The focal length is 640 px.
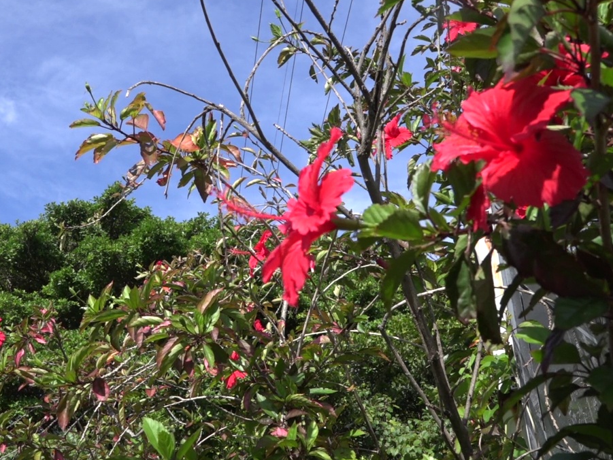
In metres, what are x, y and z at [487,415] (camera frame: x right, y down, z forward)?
(0.50, 0.51, 1.79)

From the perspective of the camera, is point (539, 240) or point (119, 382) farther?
point (119, 382)

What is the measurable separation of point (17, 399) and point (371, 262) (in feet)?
22.8

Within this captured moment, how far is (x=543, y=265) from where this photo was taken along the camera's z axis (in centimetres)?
62

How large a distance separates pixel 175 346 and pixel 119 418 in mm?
676

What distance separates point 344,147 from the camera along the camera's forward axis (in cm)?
191

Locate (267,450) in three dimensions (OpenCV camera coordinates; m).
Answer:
(-0.09, 0.50, 1.45)

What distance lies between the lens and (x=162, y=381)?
6.81 ft

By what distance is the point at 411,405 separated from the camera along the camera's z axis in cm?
539

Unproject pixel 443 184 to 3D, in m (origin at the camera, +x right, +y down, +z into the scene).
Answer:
(0.34, -0.11, 1.60)

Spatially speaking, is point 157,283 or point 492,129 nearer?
point 492,129

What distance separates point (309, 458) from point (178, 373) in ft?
1.79

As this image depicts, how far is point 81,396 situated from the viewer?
1.75 m

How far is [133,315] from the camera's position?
160 cm

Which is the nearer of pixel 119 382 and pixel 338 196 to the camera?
pixel 338 196

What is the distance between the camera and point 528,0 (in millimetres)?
583

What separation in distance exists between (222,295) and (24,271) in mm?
9893

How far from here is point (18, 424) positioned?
2.33 meters

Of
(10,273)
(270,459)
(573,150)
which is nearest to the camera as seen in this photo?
(573,150)

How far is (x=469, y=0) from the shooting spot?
93 centimetres

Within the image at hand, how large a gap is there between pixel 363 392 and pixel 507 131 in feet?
13.1

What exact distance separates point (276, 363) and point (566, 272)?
1043 millimetres

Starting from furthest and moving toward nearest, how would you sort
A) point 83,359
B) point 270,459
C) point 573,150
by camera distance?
1. point 83,359
2. point 270,459
3. point 573,150
